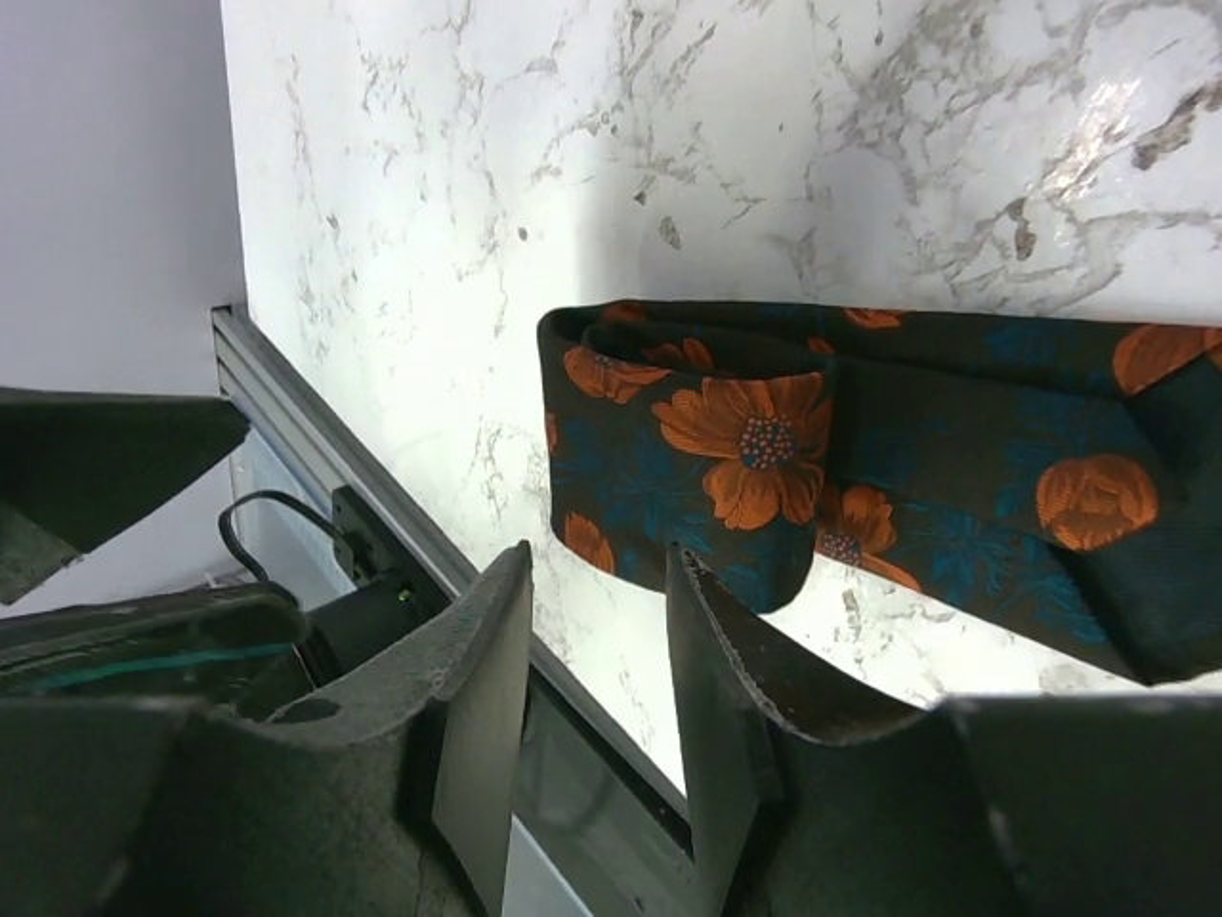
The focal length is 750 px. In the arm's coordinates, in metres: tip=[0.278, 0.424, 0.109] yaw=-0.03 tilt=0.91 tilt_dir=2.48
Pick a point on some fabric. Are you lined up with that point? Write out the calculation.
Fabric: at (1020, 469)
Spot straight below the gripper: (732, 499)
Error right in the image ≈ 0.051 m
Error up in the image ≈ 0.013 m
Image right, in the arm's axes = (cos(yaw), sin(yaw)) = (cos(-0.03), sin(-0.03)) = (1.000, -0.030)
Image up, in the arm's axes = (-sin(yaw), cos(yaw)) = (0.030, 1.000)
Move = error right * image right + error up * image up = 0.051 * (1.000, -0.030) + 0.013 * (0.030, 1.000) = (0.051, 0.011) m
Target = tip + move = (0.278, 0.424) + (0.051, 0.011) = (0.329, 0.435) m
Distance to move = sqrt(0.051^2 + 0.011^2) = 0.052 m
Lined up (within 0.02 m)? 0.052 >= 0.02, so no
